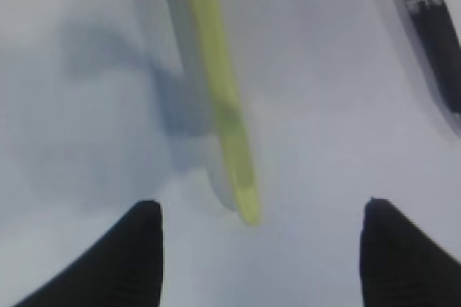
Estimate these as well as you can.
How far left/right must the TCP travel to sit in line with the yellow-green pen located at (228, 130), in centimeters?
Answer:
Left by 1.0 centimeters.
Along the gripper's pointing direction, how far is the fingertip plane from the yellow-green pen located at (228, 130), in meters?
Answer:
0.046 meters.
